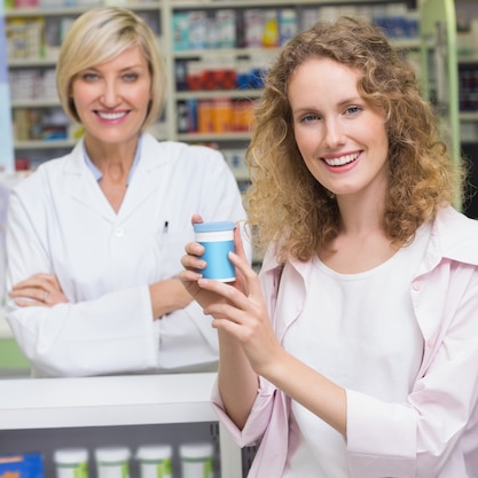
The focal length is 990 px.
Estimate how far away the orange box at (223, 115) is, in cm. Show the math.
Edge pixels: (221, 98), (221, 132)
Actual size ~ 23.4 cm
Apparent size = 132 - 98 = 34 px
Depth = focal length * actual size / apparent size = 990 * 23.4 / 34 = 681.4 cm
